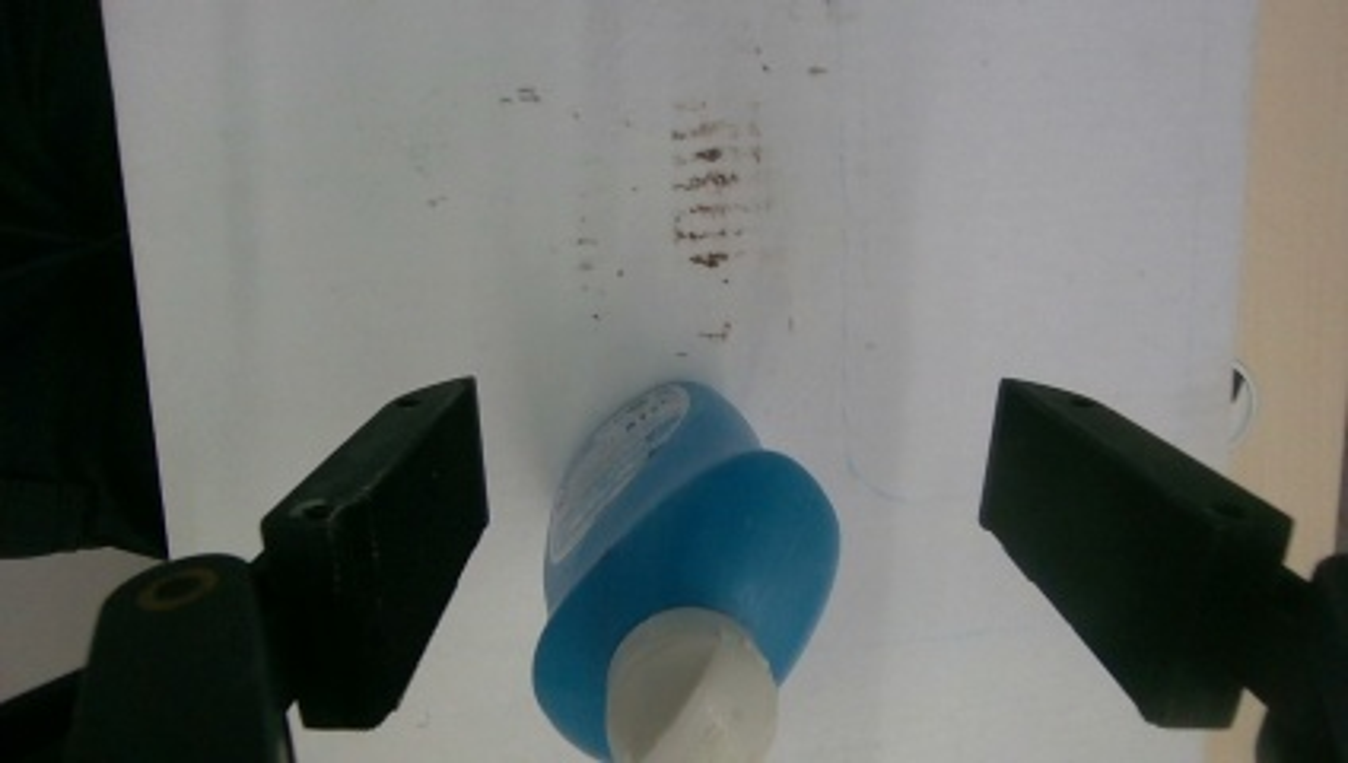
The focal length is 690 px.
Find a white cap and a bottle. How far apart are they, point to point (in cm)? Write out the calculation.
White cap: at (691, 675), depth ~ 12.6 cm
Bottle: at (691, 564), depth ~ 14.7 cm
Gap across the image ~ 1.5 cm
Depth gap = 14.7 - 12.6 = 2.1 cm
Straight-line distance = sqrt(gap across the image**2 + depth gap**2) = sqrt(1.5**2 + 2.1**2) = 2.6 cm
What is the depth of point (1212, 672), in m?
0.071
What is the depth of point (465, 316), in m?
0.298
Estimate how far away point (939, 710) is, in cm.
34.6
